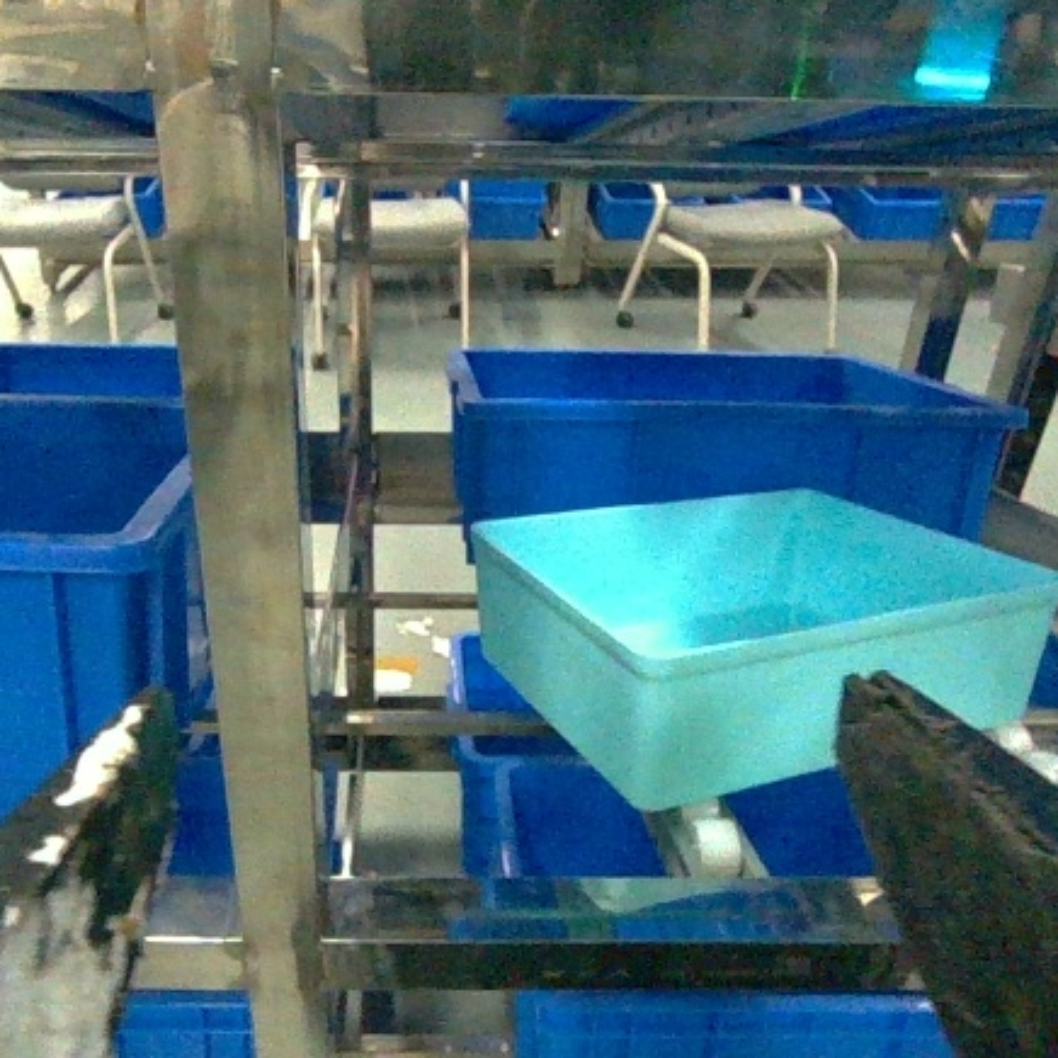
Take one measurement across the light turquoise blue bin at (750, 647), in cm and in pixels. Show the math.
Actual size ≈ 35.3 cm
Opposite edges: (503, 672), (1051, 617)
Size in pixels = √((1051 - 503)² + (672 - 617)²) = 551 px
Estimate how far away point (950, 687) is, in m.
0.61
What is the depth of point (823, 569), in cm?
81.3
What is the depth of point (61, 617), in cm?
46.6
